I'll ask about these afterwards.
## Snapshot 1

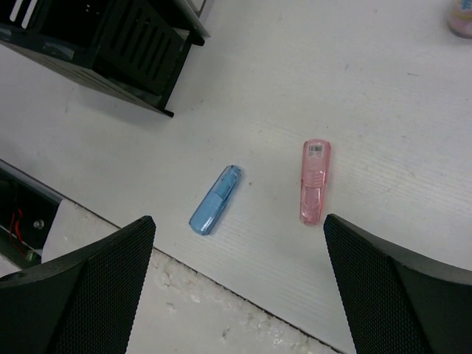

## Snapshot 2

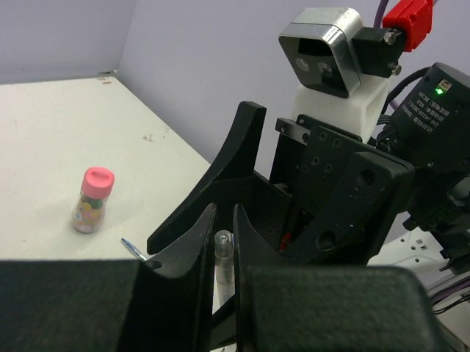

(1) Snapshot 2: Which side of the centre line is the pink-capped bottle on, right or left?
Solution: left
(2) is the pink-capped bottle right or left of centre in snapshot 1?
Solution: right
